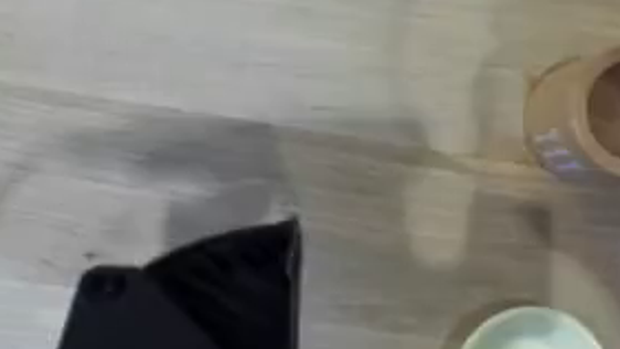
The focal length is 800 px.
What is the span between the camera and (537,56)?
1.325 ft

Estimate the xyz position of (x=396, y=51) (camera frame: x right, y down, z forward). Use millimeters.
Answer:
(42, -60, 398)

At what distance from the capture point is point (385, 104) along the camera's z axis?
0.40m

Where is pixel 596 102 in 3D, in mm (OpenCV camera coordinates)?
(139, -35, 391)

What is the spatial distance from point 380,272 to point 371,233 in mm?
20

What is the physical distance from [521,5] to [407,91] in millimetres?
73

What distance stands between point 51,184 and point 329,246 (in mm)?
136

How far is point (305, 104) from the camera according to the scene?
0.39m

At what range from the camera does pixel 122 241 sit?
38.3cm

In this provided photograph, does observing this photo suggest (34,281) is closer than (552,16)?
Yes

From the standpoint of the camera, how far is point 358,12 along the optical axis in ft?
1.30

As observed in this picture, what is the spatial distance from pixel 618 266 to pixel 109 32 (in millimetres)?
277

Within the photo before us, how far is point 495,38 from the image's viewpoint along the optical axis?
0.40 metres

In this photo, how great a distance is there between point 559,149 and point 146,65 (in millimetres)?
198

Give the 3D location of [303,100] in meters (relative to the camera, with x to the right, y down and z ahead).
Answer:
(-0.003, -0.036, 0.393)

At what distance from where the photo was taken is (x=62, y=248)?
1.249 ft

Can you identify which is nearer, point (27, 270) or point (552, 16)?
point (27, 270)

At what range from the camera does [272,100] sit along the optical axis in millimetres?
391

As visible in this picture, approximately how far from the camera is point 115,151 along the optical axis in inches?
15.12

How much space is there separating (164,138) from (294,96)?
6.6 cm
